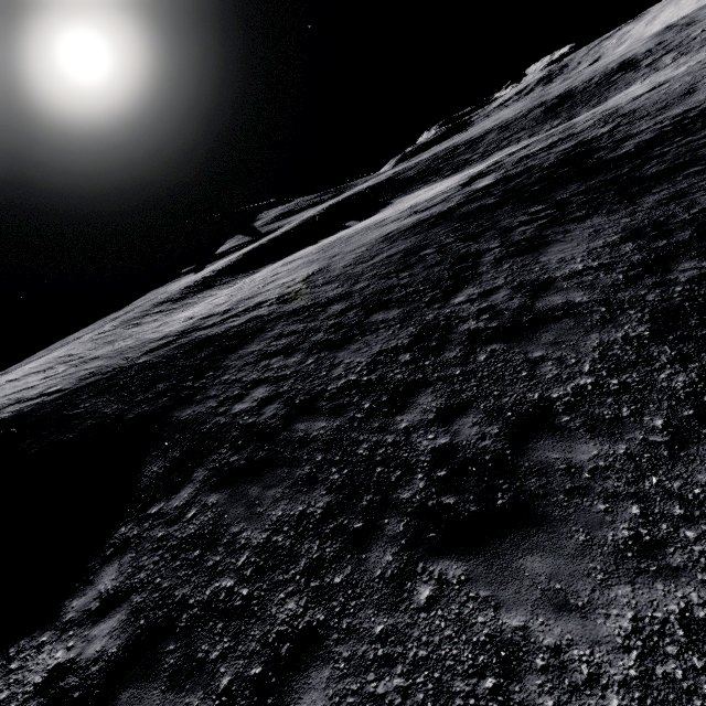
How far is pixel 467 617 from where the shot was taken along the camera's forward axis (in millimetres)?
3475

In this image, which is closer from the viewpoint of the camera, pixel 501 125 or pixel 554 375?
pixel 554 375

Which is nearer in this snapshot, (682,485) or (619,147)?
(682,485)

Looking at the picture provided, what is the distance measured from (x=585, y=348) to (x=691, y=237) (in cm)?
440

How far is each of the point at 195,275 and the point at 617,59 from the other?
57426 mm

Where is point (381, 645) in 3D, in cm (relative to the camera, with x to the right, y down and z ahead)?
(28, 294, 354)

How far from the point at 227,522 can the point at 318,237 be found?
1122 inches

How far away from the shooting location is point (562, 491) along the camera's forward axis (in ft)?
13.5

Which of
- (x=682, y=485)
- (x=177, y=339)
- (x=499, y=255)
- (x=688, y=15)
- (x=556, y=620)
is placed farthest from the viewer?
(x=688, y=15)

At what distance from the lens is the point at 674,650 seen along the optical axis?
281 cm

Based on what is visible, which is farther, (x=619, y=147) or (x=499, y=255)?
(x=619, y=147)

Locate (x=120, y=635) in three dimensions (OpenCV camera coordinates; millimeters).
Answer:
(-3068, 3739, 4664)

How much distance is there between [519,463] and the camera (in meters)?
4.57

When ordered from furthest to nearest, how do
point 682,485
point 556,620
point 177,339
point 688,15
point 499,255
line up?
1. point 688,15
2. point 177,339
3. point 499,255
4. point 682,485
5. point 556,620

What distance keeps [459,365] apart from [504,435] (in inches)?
74.0

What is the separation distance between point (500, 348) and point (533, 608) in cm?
429

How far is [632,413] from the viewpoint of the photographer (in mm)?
4602

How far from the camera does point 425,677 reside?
10.6ft

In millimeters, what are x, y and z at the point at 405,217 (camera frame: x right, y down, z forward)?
(2786, -7184, 18766)

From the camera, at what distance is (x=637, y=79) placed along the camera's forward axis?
106 feet

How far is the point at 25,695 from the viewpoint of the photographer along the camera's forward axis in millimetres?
4445

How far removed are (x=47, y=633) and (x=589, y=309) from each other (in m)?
10.4

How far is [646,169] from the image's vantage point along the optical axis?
11422 mm
